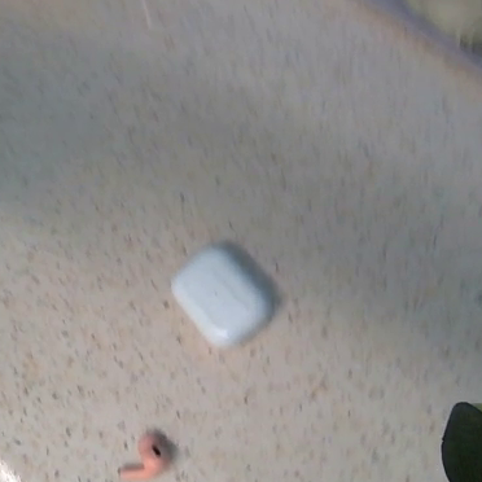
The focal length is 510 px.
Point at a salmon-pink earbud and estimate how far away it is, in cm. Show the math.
Location: (154, 447)
Edges: (136, 480), (164, 437)
Apparent span = sqrt((164 - 136)^2 + (480 - 437)^2) = 51 px
True span ≈ 2.8 cm
Distance from the camera = focal length * true span / apparent span = 510 * 2.8 / 51 = 28.0 cm
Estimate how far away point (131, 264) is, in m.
0.338
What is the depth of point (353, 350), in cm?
28.5
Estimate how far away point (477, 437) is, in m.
0.083
